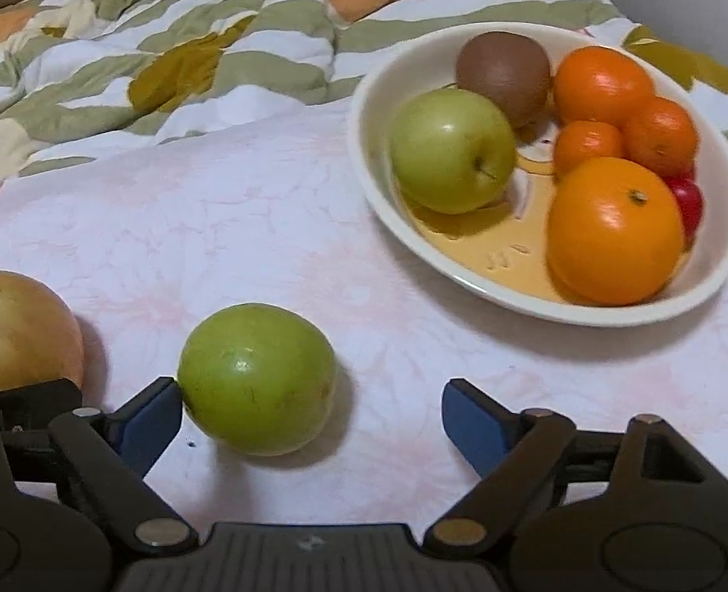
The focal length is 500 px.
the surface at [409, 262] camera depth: 21.8 centimeters
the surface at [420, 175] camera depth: 19.6 centimeters
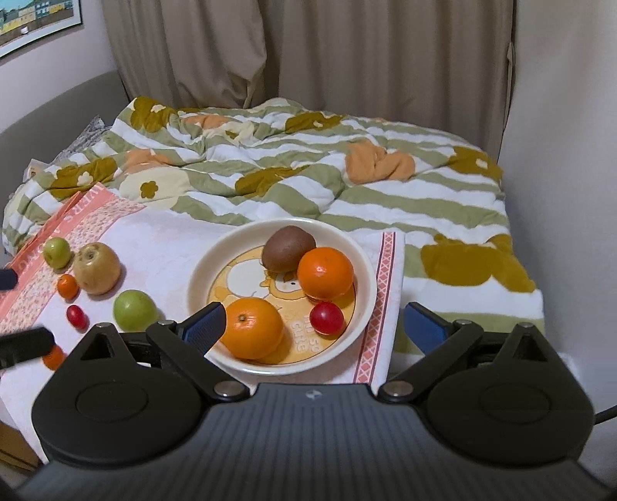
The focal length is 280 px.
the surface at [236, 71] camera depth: 115.3 centimeters
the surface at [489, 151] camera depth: 107.9 centimeters
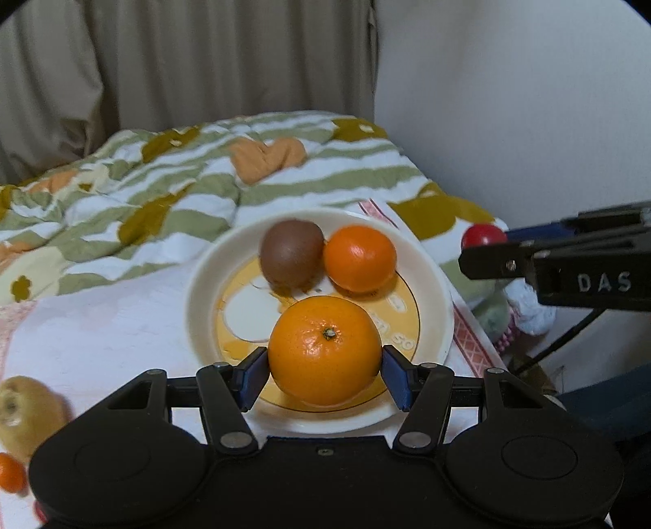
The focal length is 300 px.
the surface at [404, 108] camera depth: 93.9 centimeters
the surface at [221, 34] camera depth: 81.7 centimeters
